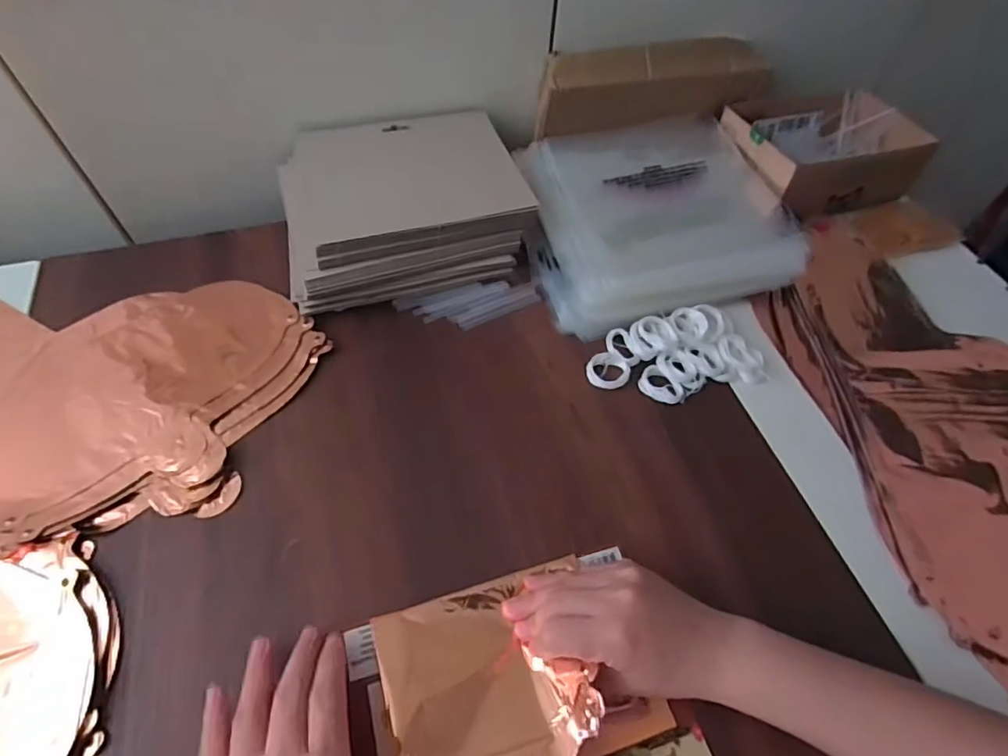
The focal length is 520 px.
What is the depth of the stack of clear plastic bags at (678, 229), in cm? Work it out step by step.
Opposite edges: (544, 291), (796, 221)
Real span ≈ 25.9 cm
Span in pixels = √((796 − 544)² + (291 − 221)²) = 262 px
Depth = focal length × real span / span in pixels = 520 × 25.9 / 262 = 51.4 cm
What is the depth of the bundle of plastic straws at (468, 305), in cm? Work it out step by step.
Opposite edges: (398, 310), (533, 282)
Real span ≈ 12.5 cm
Span in pixels = √((533 − 398)² + (310 − 282)²) = 138 px
Depth = focal length × real span / span in pixels = 520 × 12.5 / 138 = 47.1 cm
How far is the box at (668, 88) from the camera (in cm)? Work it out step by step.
Opposite edges: (539, 97), (771, 66)
Real span ≈ 24.1 cm
Span in pixels = √((771 − 539)² + (97 − 66)²) = 234 px
Depth = focal length × real span / span in pixels = 520 × 24.1 / 234 = 53.6 cm
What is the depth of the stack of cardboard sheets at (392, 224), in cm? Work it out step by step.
Opposite edges: (287, 230), (535, 197)
Real span ≈ 24.2 cm
Span in pixels = √((535 − 287)² + (230 − 197)²) = 250 px
Depth = focal length × real span / span in pixels = 520 × 24.2 / 250 = 50.3 cm
